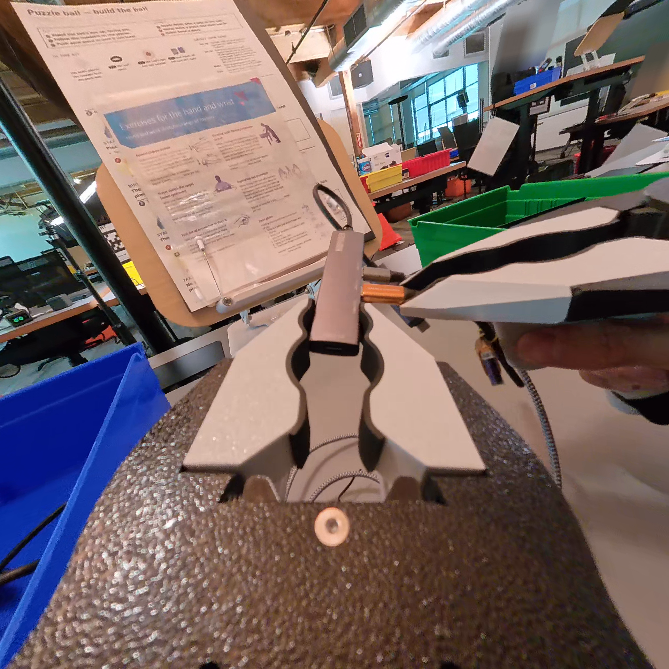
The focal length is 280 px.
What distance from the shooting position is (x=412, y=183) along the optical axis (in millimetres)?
1825

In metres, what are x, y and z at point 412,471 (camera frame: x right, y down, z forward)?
(0.018, 0.032, 0.064)

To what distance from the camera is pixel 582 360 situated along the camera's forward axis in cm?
11.7

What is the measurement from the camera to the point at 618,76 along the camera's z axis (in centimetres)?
246.3

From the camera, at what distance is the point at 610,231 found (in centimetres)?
12.1

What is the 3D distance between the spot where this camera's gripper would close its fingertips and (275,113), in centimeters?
41.3

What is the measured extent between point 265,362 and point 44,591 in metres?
0.122

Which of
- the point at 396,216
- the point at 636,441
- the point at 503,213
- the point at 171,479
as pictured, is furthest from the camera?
the point at 396,216

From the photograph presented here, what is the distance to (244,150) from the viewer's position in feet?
1.284

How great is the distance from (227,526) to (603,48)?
7.648m

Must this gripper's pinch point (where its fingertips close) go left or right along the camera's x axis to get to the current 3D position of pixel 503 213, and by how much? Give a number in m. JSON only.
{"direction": "right", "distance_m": 0.321}

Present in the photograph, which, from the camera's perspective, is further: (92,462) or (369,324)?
(92,462)

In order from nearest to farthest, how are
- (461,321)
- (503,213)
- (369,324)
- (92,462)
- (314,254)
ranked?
(369,324), (92,462), (461,321), (314,254), (503,213)

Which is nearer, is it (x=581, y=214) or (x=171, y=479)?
(x=171, y=479)

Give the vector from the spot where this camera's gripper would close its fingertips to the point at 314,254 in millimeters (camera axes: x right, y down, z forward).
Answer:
(-29, -98, 241)

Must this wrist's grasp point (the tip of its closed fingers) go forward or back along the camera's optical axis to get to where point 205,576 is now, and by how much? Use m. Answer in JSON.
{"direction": "back", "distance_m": 0.109}

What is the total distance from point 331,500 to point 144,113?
1.628 feet

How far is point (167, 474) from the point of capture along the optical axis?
0.062 m

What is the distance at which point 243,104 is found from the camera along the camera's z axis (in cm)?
39.8

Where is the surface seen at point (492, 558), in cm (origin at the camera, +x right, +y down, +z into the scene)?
(2.6, 3.7, 4.6)

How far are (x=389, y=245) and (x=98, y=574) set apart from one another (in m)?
3.651

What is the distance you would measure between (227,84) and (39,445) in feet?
1.652

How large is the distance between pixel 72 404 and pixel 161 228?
0.221 meters

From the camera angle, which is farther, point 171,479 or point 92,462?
point 92,462

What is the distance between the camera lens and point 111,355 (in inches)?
11.89

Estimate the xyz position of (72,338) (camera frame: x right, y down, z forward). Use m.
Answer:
(-1.286, 0.020, 1.380)

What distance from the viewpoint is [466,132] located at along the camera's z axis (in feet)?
11.463
